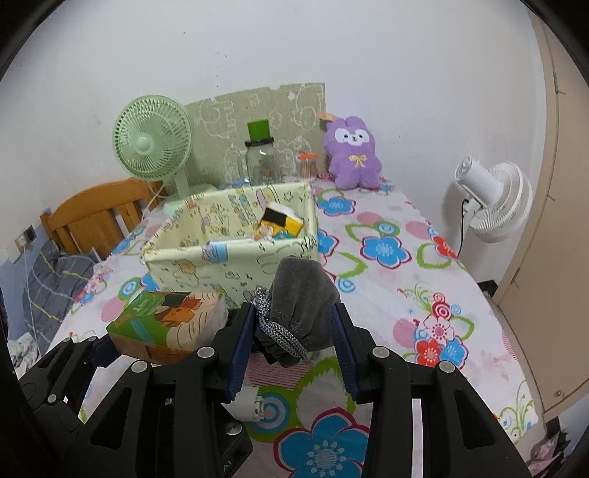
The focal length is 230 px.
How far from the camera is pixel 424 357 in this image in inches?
7.27

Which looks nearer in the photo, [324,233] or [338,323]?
[338,323]

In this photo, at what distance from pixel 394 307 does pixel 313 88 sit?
587 mm

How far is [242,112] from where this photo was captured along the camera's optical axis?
1.804 feet

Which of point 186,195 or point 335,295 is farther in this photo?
point 186,195

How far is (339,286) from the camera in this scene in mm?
282

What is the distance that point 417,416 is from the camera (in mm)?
134

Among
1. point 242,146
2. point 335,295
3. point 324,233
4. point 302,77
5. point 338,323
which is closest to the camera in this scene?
point 338,323

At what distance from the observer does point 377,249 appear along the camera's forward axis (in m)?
0.333

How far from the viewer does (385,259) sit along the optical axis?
314 millimetres

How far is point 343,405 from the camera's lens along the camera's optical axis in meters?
0.163

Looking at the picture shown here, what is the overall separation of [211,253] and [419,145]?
0.707 metres

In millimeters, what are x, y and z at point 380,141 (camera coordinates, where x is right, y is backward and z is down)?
(266, -594, -336)

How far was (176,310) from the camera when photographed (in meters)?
0.118

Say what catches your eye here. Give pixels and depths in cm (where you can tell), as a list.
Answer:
- tissue pack (165, 323): 10.8 cm
- grey drawstring pouch (303, 297): 11.5 cm
- white fan (493, 198)

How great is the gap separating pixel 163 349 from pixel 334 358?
0.529 ft

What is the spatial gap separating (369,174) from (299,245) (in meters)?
0.402

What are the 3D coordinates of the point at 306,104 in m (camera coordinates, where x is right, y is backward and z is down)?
(0.039, -0.540, -0.412)
